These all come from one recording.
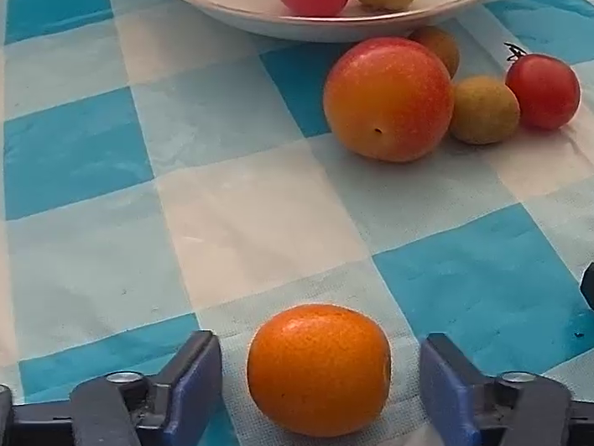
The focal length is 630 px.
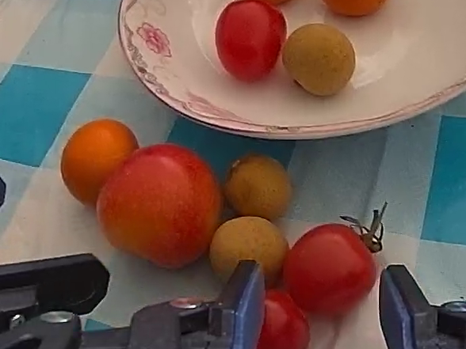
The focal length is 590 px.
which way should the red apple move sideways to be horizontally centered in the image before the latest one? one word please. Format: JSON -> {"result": "left"}
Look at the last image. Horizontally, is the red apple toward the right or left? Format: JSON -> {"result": "left"}
